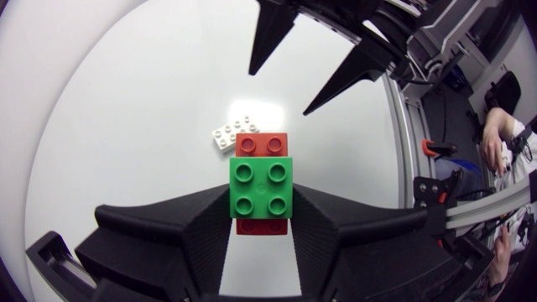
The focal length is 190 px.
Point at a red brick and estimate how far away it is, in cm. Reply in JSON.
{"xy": [262, 145], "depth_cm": 11.8}
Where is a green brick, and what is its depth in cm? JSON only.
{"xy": [261, 186], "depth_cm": 9.6}
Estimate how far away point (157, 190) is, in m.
0.250
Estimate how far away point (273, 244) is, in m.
0.228
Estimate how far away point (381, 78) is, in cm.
37.5
